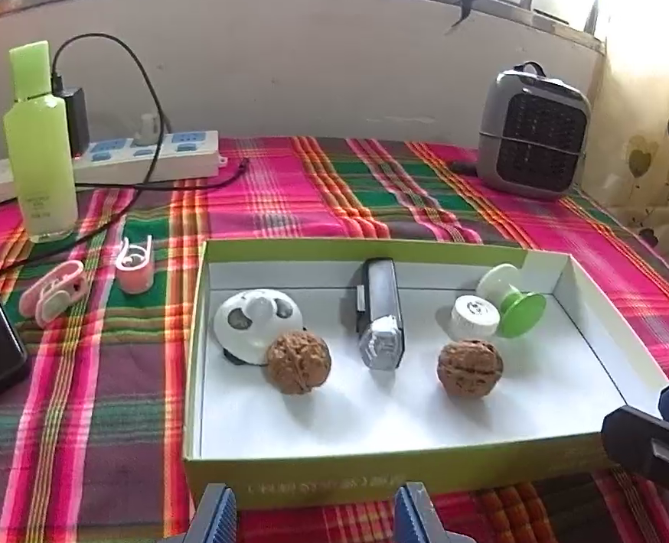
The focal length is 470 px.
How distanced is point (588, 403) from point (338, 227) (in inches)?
8.26

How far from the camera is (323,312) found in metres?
0.267

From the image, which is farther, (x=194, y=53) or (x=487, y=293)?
(x=194, y=53)

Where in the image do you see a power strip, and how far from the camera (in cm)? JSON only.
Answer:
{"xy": [189, 160], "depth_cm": 41.5}

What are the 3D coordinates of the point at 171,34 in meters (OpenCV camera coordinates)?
(-0.195, -0.309, 0.517)

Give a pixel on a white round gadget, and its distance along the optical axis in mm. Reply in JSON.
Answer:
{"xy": [255, 320], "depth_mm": 227}

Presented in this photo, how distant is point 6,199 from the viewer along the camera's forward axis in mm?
379

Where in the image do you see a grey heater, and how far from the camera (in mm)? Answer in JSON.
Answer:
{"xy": [533, 132], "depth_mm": 445}

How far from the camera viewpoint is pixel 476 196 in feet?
1.514

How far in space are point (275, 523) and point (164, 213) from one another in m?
0.270

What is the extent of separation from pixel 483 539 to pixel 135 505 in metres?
0.141

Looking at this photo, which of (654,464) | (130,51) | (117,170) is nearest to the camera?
(654,464)

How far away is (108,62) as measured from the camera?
508 mm

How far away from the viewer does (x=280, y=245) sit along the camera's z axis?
266 millimetres

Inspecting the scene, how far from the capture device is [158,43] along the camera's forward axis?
20.39 inches

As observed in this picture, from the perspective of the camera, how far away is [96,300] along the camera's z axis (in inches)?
10.16

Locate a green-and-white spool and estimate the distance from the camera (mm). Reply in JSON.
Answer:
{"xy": [513, 300], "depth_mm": 254}

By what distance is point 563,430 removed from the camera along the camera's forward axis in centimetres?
21.2

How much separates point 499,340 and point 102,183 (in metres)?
0.360

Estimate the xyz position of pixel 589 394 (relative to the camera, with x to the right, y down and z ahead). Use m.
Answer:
(0.148, 0.063, 0.237)

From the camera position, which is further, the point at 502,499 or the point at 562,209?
the point at 562,209

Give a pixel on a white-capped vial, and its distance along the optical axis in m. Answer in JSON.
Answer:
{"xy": [475, 316], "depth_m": 0.252}

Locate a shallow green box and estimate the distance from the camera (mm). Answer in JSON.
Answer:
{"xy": [391, 469], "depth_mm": 157}
